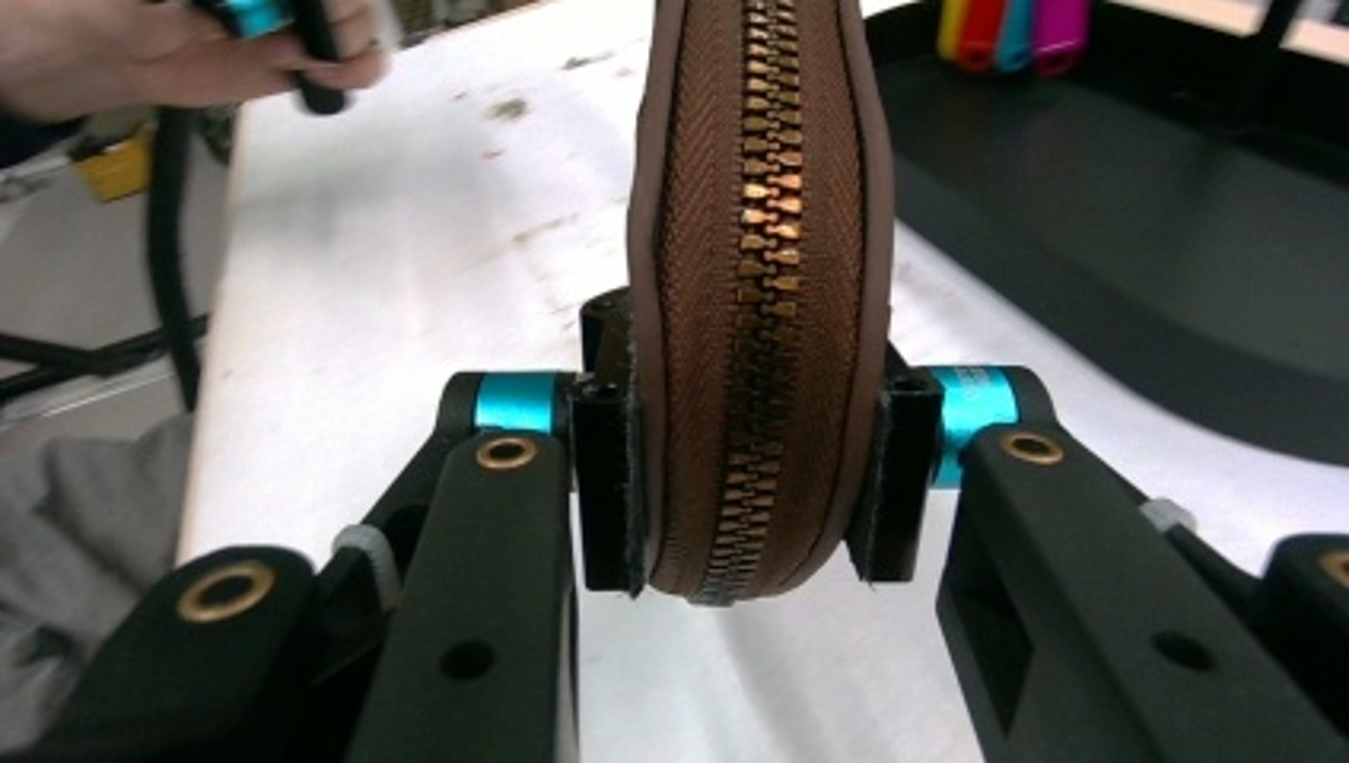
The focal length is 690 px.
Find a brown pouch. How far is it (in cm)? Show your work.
Position in the image: (761, 214)
Edge pixels: (634, 302), (886, 302)
Apparent size = 886 - 634 = 252 px
Real size ~ 2.9 cm
Distance = focal length * real size / apparent size = 690 * 2.9 / 252 = 7.9 cm
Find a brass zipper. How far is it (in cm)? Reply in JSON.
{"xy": [771, 109], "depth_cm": 7.7}
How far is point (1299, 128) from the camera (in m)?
0.269
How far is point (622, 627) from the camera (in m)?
0.179
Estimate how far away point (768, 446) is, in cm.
8.5
